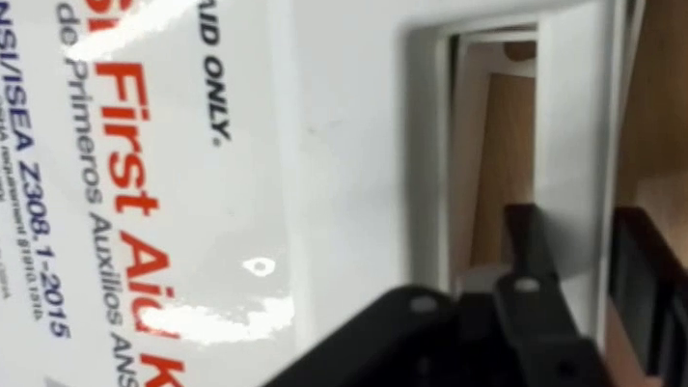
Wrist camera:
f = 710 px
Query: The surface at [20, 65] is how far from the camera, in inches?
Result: ~8in
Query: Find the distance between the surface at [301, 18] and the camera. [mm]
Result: ~155mm
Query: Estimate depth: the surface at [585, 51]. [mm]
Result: ~136mm
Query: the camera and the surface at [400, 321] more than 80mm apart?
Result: yes
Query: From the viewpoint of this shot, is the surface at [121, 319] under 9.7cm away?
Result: no
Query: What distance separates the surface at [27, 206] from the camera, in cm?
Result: ~21cm
